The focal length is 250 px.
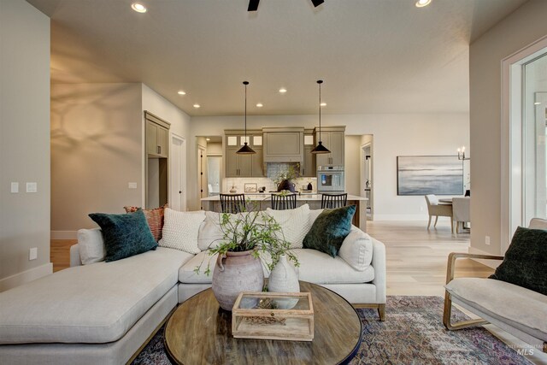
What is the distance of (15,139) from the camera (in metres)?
2.61

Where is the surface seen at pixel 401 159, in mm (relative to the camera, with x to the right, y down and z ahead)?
(3641, -658, 7117)

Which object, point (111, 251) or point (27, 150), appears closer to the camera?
point (111, 251)

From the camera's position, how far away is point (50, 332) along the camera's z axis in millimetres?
1237

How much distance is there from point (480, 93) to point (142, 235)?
455cm

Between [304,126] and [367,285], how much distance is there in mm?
5645

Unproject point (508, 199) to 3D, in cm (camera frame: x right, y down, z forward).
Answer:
(285, 21, 302)

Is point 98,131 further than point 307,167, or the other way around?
point 307,167

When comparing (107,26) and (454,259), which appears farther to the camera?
(107,26)

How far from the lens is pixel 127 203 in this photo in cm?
476

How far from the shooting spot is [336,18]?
2902 mm

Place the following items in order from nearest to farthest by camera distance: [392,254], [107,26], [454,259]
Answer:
[454,259], [107,26], [392,254]

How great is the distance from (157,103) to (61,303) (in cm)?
490

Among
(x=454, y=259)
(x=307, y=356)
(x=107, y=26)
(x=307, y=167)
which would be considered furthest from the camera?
(x=307, y=167)

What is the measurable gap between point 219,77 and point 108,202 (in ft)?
10.4

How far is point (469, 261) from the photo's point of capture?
11.7 ft

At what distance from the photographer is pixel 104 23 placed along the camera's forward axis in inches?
118

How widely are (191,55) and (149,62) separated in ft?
2.48

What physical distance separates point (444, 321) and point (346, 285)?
31.2 inches

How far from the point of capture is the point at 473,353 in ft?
5.41

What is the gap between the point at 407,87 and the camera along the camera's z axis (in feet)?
16.8

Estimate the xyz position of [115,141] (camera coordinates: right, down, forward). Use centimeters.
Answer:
(-299, -78, 474)

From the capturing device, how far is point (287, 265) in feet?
4.27
